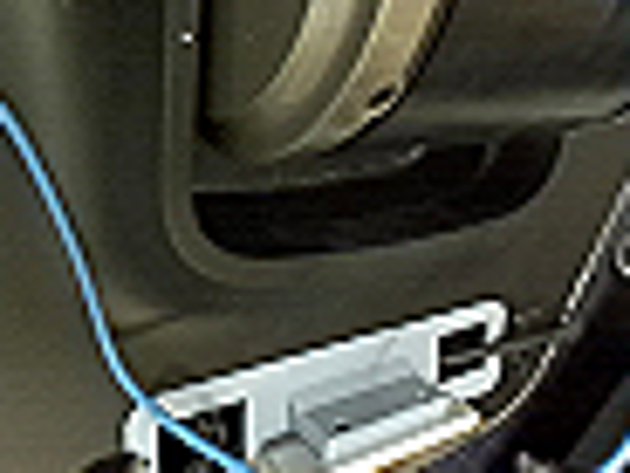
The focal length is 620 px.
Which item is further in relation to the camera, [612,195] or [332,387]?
[612,195]

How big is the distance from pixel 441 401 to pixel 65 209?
192 millimetres

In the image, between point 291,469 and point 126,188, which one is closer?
point 126,188

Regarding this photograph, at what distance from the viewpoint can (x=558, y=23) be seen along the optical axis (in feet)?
0.58

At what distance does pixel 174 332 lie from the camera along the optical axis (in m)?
0.23

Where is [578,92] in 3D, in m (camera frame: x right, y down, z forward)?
(0.081, -0.045, 0.208)

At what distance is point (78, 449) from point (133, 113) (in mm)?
125

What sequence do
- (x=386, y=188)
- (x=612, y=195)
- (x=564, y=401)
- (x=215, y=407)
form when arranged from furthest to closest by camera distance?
(x=564, y=401)
(x=612, y=195)
(x=386, y=188)
(x=215, y=407)

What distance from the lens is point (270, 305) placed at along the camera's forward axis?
25.1 centimetres

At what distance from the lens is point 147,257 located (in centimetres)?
20.7

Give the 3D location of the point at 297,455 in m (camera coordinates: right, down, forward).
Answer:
(-0.008, 0.092, 0.260)

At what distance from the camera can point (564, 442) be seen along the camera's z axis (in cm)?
123.6

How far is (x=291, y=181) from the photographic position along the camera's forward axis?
293 millimetres

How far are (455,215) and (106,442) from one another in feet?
0.59

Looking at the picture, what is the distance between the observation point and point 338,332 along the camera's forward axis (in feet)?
0.93

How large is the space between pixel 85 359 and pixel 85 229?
0.05 metres

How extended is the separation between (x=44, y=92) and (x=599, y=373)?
1.26 metres

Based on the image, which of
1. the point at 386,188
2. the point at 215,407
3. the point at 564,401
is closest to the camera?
the point at 215,407

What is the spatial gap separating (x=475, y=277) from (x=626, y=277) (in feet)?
3.18

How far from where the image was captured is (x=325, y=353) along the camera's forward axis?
0.28 m

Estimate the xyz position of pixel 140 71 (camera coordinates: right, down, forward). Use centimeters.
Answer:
(-5.2, -4.9, 17.8)

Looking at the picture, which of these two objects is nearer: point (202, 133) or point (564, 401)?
point (202, 133)

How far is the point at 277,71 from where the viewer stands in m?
0.16
